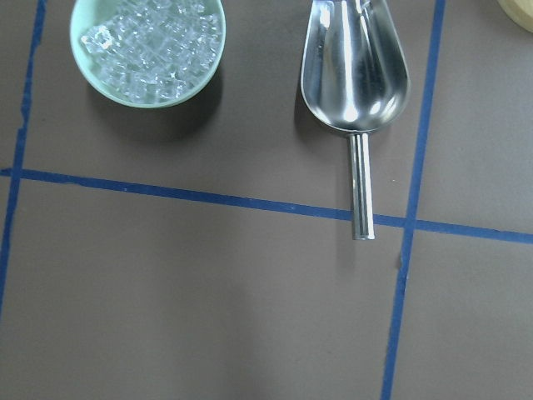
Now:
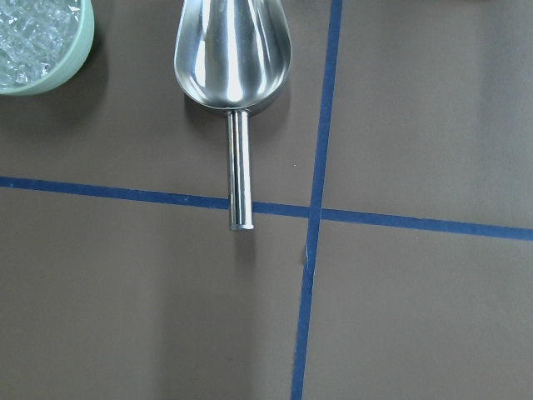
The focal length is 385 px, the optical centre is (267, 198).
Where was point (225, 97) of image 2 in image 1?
[340, 118]
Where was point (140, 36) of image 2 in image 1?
[253, 54]
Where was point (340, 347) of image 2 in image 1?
[427, 342]
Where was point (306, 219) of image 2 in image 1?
[402, 229]
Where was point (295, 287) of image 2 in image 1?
[390, 289]
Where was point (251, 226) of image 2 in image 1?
[372, 236]
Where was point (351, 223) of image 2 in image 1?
[441, 234]
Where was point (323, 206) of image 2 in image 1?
[417, 217]
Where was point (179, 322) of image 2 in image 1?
[284, 319]
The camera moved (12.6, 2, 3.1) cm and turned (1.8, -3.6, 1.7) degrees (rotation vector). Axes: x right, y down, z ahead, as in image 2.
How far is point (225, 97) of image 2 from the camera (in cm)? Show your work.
Same point in image 1: (340, 118)
Lens distortion: small
Corrected for the turn = (340, 118) rotated by (-1.8, 3.6, -1.7) degrees = (363, 127)
Parallax in x = 363 - 225 = 138 px
Pixels from centre = 363 - 267 = 96 px
Depth = (focal length × move right - pixels from centre × move ahead) / parallax = (385 × 12.6 - 96 × 3.1) / 138 = (4851 - 297.6) / 138 = 4553.4 / 138 = 33.0 cm
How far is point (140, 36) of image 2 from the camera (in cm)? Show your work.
Same point in image 1: (253, 54)
Lens distortion: small
Corrected for the turn = (253, 54) rotated by (-1.8, 3.6, -1.7) degrees = (273, 68)
Parallax in x = 273 - 140 = 133 px
Pixels from centre = 273 - 267 = 6 px
Depth = (focal length × move right - pixels from centre × move ahead) / parallax = (385 × 12.6 - 6 × 3.1) / 133 = (4851 - 18.6) / 133 = 4832.4 / 133 = 36.3 cm
